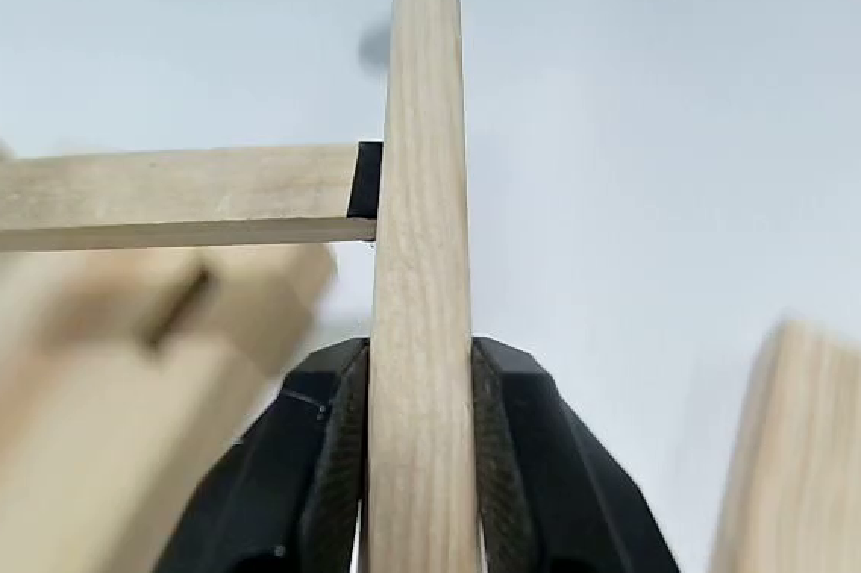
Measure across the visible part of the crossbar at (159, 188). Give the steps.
Physical size ~ 2.5 cm
Endpoints: (158, 152), (162, 246)
Size in the image = sqrt((162 - 158)**2 + (246 - 152)**2) = 94 px
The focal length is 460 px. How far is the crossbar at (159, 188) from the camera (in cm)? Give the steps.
Distance from the camera = focal length * physical size / size in the image = 460 * 2.5 / 94 = 12.2 cm
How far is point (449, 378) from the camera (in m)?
0.087
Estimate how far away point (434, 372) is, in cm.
8.7
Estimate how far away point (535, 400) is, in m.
0.068
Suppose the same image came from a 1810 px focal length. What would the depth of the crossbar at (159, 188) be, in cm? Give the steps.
Distance from the camera = focal length * physical size / size in the image = 1810 * 2.5 / 94 = 48.1 cm
